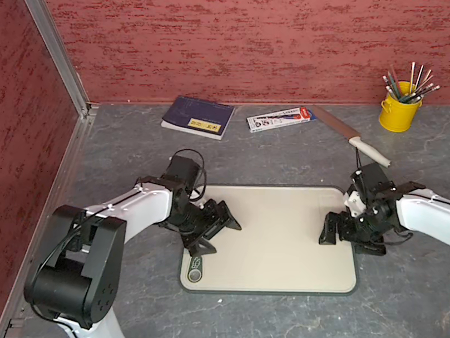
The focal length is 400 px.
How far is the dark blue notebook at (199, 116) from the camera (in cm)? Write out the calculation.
Physical size ≈ 18.7 cm
Edges: (170, 109), (228, 124)
Size in the image = sqrt((228 - 170)^2 + (124 - 109)^2) = 60 px
Distance from the camera = focal length * physical size / size in the image = 400 * 18.7 / 60 = 124.7 cm
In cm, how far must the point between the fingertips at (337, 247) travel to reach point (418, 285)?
19.1
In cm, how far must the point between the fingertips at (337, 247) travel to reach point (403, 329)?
20.9
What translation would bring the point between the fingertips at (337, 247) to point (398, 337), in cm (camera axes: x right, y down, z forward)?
10.5, 15.8, -10.2
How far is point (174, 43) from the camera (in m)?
1.095
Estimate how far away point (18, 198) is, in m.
0.947
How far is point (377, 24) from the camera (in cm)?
105.1
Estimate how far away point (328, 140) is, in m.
1.158
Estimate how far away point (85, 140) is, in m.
1.162
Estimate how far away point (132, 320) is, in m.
0.840
